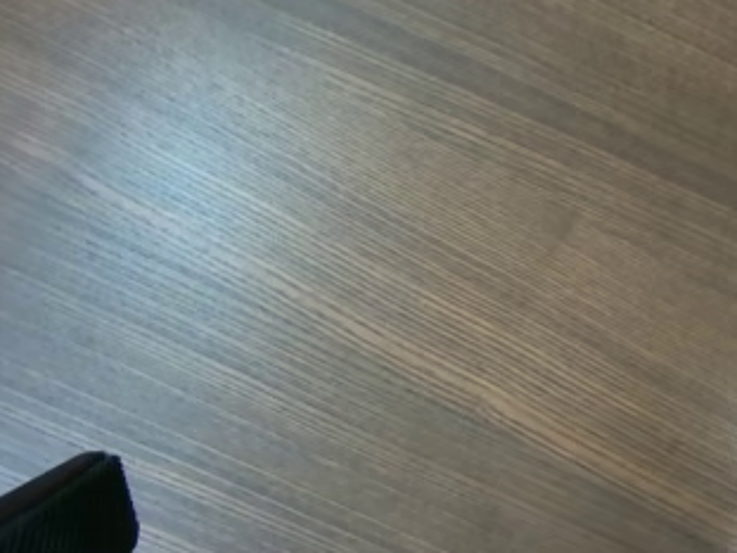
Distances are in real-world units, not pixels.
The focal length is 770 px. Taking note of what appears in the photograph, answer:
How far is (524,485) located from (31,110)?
0.891ft

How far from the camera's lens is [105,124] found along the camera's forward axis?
36.0 cm

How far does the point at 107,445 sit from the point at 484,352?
0.531ft

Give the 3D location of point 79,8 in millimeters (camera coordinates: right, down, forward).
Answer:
(-129, -122, 366)

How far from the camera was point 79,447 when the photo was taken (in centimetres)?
34.8

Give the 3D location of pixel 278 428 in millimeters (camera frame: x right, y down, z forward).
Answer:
(-36, 64, 344)

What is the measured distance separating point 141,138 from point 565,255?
0.20 meters

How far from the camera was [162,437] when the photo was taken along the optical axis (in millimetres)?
346

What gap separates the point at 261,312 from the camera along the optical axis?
34.9 cm

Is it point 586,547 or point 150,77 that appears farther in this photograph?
point 150,77

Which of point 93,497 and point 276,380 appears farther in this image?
point 276,380

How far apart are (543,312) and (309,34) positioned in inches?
6.60

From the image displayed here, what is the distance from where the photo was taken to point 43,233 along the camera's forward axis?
14.05 inches

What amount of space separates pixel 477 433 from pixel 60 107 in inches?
9.17

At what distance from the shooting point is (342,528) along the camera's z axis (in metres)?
0.34

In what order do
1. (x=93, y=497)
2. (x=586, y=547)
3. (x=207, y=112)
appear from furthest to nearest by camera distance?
(x=207, y=112) → (x=586, y=547) → (x=93, y=497)

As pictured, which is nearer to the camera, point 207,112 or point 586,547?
point 586,547

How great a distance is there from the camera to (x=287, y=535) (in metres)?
0.34

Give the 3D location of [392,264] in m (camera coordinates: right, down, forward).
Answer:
(0.012, -0.006, 0.348)

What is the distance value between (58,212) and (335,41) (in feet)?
0.47

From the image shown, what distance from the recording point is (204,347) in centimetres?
34.9

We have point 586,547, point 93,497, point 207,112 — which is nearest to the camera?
point 93,497

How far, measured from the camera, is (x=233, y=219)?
35.3 cm
